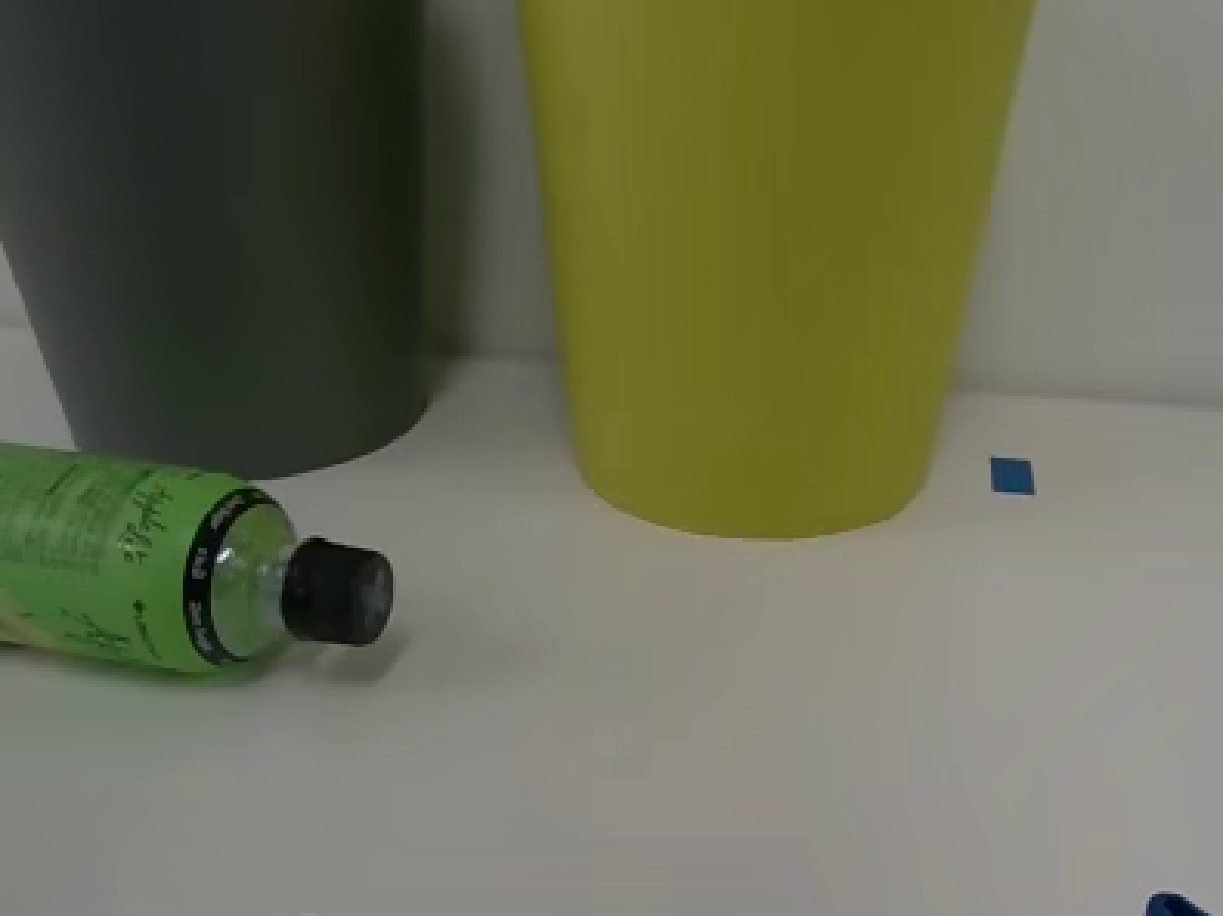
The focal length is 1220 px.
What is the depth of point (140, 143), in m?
0.426
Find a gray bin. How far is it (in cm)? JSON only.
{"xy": [208, 156], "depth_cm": 43.5}
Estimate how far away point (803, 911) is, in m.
0.311
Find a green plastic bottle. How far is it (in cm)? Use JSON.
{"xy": [140, 567], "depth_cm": 35.0}
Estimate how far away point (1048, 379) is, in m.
0.631
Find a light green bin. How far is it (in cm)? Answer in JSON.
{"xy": [775, 190], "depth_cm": 40.3}
